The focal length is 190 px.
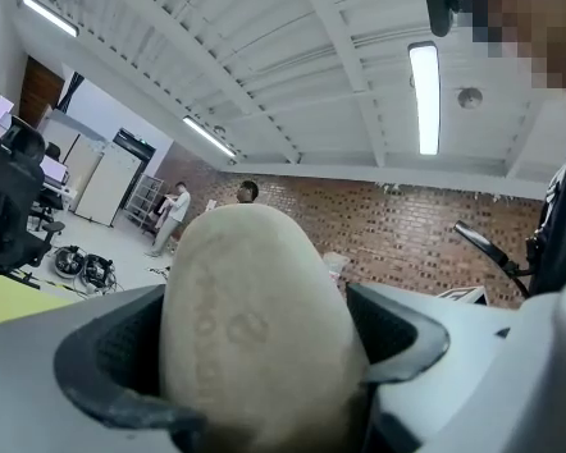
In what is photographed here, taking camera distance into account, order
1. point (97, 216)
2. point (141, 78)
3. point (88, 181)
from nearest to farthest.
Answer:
1. point (141, 78)
2. point (88, 181)
3. point (97, 216)

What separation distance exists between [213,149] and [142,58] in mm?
2425

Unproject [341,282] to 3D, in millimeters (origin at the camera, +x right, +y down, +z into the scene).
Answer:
(725, 698, 2405)

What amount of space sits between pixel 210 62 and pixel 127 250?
3.408 m

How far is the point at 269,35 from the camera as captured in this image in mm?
1292

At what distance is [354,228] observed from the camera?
8.281ft

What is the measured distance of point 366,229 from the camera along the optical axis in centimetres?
243.5

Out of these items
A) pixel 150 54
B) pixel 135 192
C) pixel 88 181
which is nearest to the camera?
pixel 150 54

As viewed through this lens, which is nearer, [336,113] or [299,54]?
[299,54]

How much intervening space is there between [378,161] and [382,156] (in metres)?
0.088

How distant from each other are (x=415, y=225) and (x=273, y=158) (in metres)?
2.803

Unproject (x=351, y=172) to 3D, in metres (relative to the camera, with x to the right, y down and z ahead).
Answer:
(1.030, -0.783, 2.757)

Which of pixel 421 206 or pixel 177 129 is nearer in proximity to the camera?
pixel 421 206

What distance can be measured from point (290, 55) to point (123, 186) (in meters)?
4.324

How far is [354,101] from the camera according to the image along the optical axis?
1.847 metres

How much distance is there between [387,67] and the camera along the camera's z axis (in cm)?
130.0

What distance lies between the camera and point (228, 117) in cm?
290.3

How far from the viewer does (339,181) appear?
2840mm

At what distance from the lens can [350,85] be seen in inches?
64.98

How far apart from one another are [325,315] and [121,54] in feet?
13.392

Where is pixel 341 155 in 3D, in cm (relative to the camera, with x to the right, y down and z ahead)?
(95.5, -111.4, 294.0)

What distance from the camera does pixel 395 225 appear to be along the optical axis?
2258mm

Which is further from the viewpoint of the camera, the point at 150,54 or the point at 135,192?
the point at 135,192
